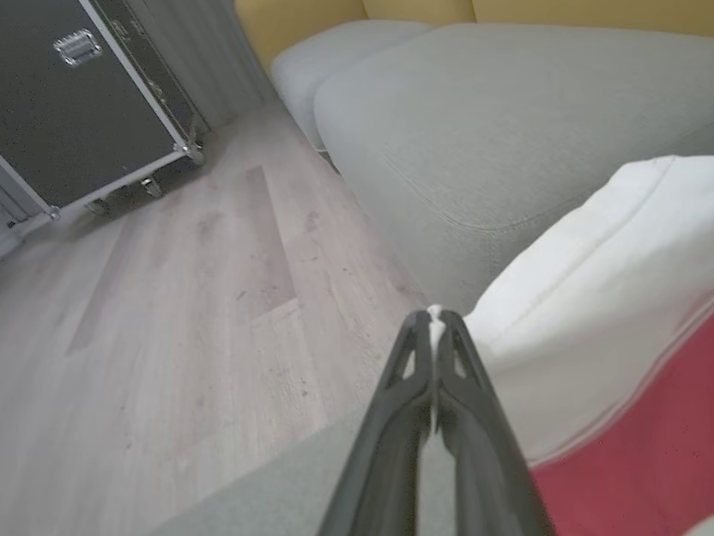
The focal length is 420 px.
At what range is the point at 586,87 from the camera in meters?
0.54

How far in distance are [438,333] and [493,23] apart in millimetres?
1281

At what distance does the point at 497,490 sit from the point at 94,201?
2824mm

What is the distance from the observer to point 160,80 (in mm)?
2456

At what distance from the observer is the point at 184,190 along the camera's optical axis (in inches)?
89.25

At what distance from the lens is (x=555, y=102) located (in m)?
0.54

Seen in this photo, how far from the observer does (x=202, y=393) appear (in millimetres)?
973

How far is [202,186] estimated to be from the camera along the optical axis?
86.29 inches

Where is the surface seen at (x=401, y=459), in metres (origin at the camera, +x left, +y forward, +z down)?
(-0.007, 0.066, 0.031)

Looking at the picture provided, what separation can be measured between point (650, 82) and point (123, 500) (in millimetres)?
1109

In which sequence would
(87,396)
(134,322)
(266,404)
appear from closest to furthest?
1. (266,404)
2. (87,396)
3. (134,322)

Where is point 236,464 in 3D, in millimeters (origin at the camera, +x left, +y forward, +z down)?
(215, 778, 353)

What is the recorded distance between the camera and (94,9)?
1.93 m

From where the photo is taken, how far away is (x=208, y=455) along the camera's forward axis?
826mm

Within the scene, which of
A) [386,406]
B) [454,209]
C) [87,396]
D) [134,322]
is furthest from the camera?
[134,322]

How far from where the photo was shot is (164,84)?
99.76 inches

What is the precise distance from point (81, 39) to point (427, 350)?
2.40m

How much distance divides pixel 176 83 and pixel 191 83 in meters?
0.26

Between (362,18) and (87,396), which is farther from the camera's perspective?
(362,18)

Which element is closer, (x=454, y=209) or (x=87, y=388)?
(x=454, y=209)

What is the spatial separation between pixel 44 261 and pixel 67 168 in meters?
0.47

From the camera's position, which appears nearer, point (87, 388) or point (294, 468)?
point (294, 468)

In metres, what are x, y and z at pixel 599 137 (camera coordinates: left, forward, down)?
(-0.279, 0.453, -0.153)
